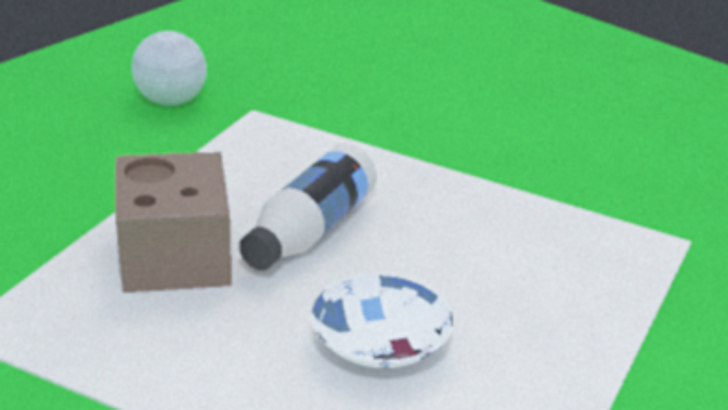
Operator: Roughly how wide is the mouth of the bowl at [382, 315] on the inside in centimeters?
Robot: approx. 9.3 centimeters
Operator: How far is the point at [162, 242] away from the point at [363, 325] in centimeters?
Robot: approx. 15.2 centimeters
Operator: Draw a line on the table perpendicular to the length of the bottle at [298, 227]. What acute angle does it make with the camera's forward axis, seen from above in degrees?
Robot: approx. 61 degrees
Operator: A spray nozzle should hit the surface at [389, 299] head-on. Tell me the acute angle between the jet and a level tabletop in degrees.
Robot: approx. 48 degrees
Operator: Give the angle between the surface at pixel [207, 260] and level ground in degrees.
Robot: approx. 90 degrees
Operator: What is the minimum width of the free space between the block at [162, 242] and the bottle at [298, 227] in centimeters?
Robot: approx. 0.6 centimeters
